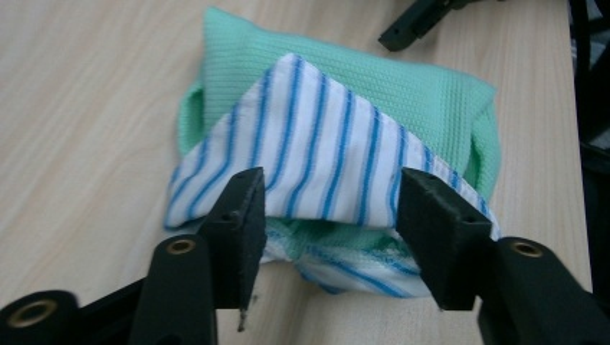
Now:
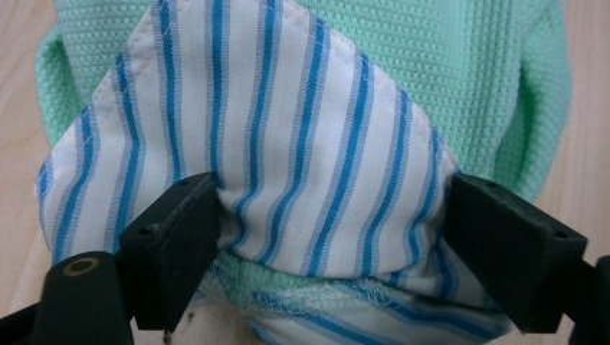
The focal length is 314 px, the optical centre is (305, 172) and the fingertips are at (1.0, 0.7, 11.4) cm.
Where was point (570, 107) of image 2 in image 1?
[500, 166]
